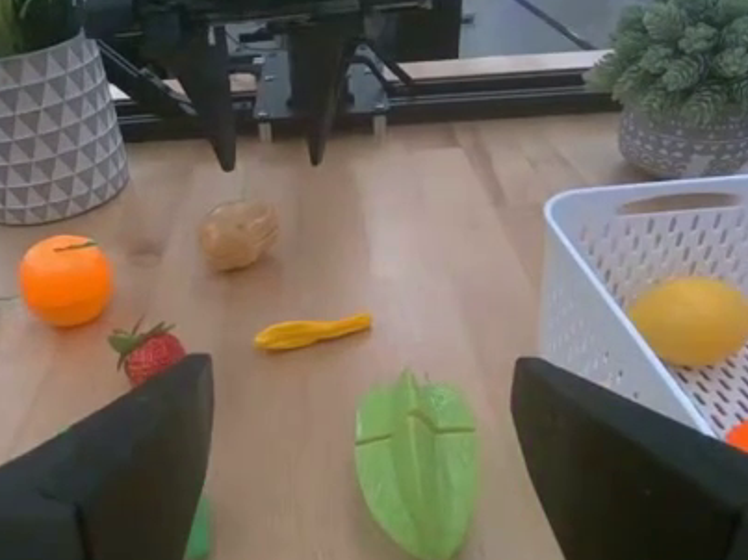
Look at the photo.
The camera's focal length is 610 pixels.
(1) Which way is the pumpkin at [238, 232] from the fingertips, left or right, and how far? Report lengths in centimetres. Answer in JSON. Use signs: + is right.
Solution: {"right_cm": -5.5}
(2) left or right for the lemon
Answer in JSON.
Solution: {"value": "right"}
(3) Measured only along the gripper's pointing direction, how far away from the fingertips is the strawberry at [151, 351]? Report lengths in centimetres. Answer in JSON.
Solution: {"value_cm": 17.8}
(4) How far does the strawberry at [151, 351] sit to either side of the jaws? Report lengths in centimetres. Answer in JSON. Count right as positive.
Solution: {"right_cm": -8.9}
